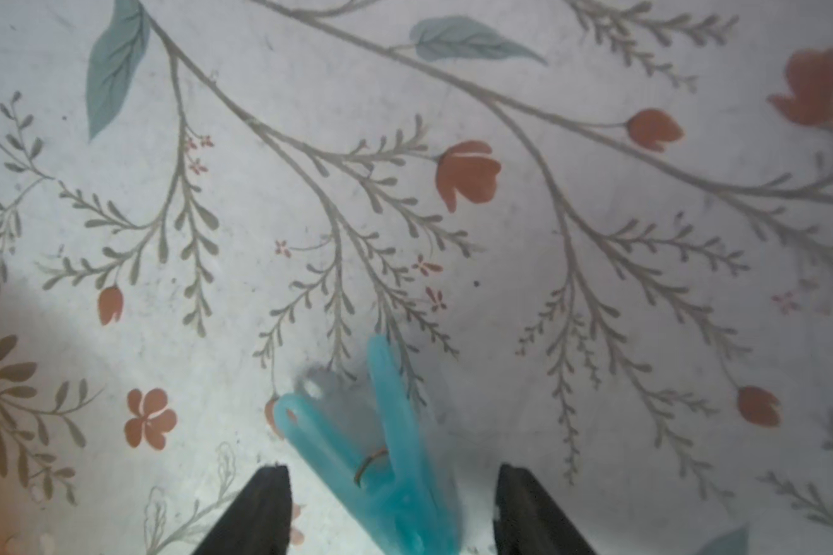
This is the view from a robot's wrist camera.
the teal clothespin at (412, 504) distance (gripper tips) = 0.3 in.
